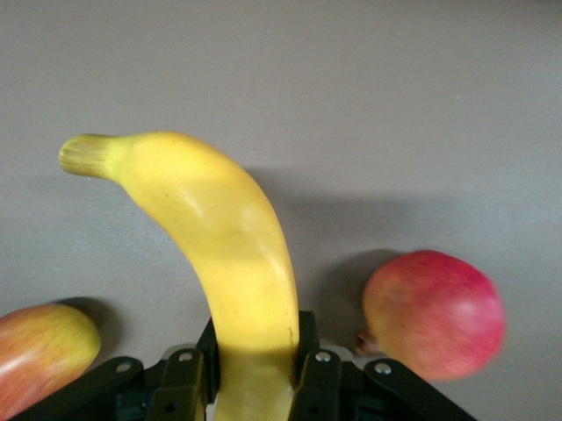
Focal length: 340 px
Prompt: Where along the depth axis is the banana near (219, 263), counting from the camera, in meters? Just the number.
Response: 0.114

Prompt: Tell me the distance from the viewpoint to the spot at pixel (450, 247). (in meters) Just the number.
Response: 0.247

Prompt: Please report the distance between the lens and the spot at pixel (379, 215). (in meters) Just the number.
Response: 0.245

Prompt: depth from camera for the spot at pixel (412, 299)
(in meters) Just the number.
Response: 0.184

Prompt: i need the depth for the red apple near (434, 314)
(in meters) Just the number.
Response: 0.177

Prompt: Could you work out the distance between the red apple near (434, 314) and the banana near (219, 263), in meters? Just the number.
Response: 0.123

